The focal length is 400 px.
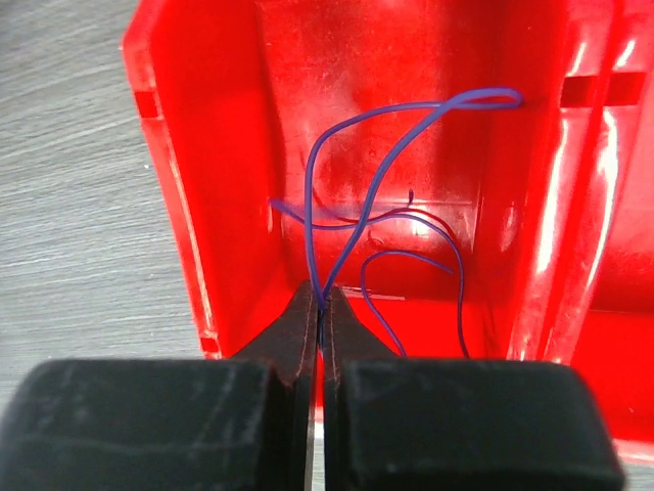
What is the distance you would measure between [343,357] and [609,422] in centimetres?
11.9

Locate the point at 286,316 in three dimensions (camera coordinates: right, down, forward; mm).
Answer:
(-11, 19, 108)

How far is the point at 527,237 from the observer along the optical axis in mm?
114

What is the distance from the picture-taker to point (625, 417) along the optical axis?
0.14 metres

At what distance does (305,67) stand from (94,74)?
0.11 metres

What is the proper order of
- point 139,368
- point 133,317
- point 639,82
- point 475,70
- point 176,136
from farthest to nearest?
point 133,317, point 475,70, point 176,136, point 639,82, point 139,368

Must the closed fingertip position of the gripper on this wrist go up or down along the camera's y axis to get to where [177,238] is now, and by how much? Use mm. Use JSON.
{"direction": "up", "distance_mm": 20}

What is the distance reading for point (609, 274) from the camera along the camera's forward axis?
0.19 metres

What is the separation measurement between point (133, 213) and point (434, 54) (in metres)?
0.18

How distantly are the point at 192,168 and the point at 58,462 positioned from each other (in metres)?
0.11

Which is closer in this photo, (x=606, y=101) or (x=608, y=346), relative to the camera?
(x=606, y=101)

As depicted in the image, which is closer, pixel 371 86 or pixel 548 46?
pixel 548 46

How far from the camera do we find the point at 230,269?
156mm

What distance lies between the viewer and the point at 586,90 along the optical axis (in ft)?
0.30

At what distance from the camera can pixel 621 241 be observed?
0.588ft

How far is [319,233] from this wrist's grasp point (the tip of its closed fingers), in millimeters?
63

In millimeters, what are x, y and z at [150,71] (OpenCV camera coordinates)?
(-49, -48, 110)

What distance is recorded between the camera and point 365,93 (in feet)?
0.57

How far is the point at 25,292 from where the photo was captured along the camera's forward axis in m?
0.28

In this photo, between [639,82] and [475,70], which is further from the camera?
[475,70]

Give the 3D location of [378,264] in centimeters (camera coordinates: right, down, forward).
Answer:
(2.6, 1.0, 20.9)

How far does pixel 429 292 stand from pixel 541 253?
0.329ft

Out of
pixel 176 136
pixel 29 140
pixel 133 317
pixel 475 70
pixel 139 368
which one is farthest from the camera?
pixel 133 317

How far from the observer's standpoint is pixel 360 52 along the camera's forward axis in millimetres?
166

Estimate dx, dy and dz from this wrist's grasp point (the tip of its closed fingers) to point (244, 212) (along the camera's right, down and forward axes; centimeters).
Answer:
(-3.2, -3.2, 1.6)

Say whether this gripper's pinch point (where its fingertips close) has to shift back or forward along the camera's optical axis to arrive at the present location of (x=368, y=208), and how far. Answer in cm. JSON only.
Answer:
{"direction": "forward", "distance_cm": 4.3}

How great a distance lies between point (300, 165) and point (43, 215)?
0.17 meters
